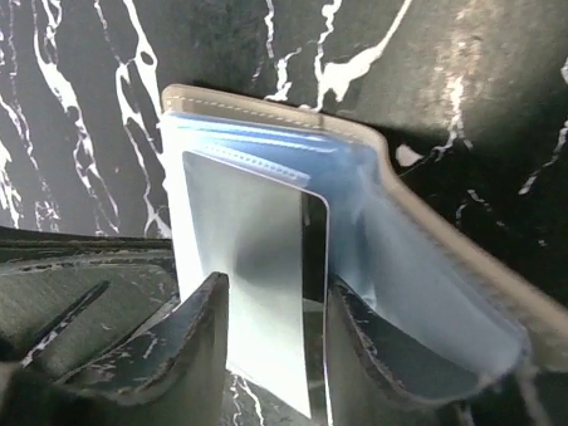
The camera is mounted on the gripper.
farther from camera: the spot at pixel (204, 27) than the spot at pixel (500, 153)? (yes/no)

yes

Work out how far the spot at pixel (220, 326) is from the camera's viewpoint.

4.0 inches

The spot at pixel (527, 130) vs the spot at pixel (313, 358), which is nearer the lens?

the spot at pixel (527, 130)

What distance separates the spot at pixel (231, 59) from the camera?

5.7 inches

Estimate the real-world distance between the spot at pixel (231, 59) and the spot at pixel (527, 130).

3.3 inches

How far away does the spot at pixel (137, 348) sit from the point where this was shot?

3.5 inches

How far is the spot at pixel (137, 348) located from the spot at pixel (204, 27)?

3.9 inches

